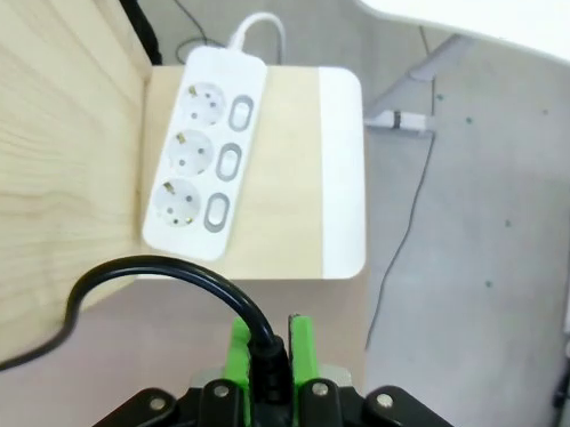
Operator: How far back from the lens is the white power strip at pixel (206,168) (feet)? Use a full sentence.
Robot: The white power strip at pixel (206,168) sits 1.1 feet from the camera.
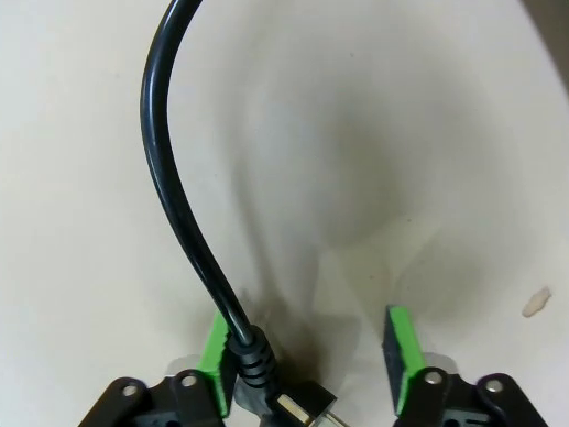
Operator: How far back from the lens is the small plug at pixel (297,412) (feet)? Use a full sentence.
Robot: The small plug at pixel (297,412) sits 0.4 feet from the camera.
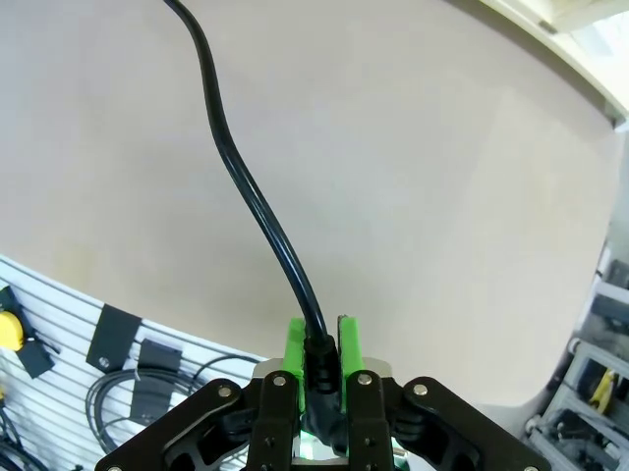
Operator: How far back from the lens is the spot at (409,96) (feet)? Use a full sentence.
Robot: The spot at (409,96) sits 1.0 feet from the camera.
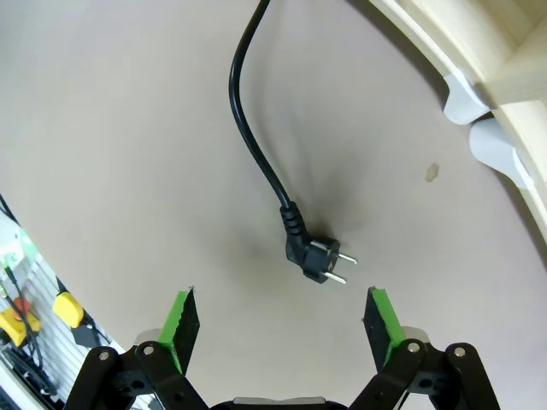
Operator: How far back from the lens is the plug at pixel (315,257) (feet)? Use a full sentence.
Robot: The plug at pixel (315,257) sits 0.7 feet from the camera.
